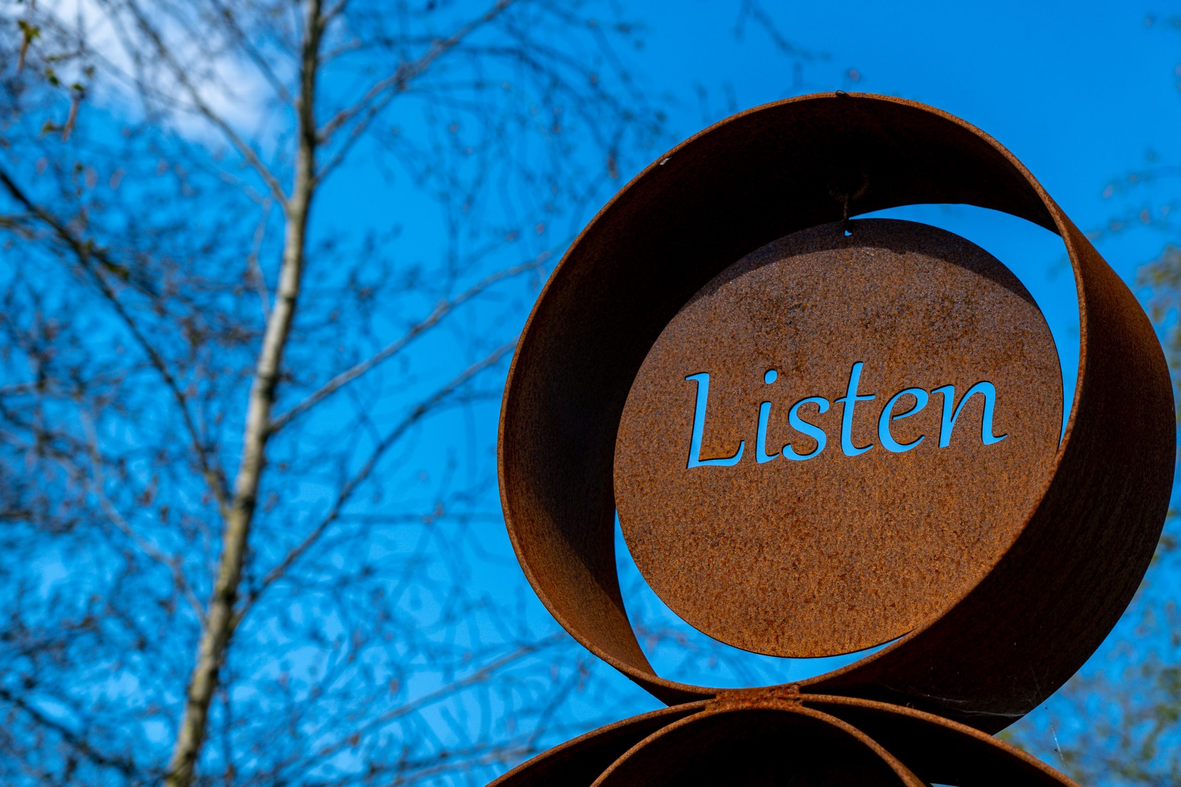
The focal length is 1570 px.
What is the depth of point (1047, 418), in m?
1.021
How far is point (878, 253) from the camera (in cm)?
114.0
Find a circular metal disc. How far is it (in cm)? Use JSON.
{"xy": [834, 457], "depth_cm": 107.8}
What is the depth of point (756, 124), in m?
1.144
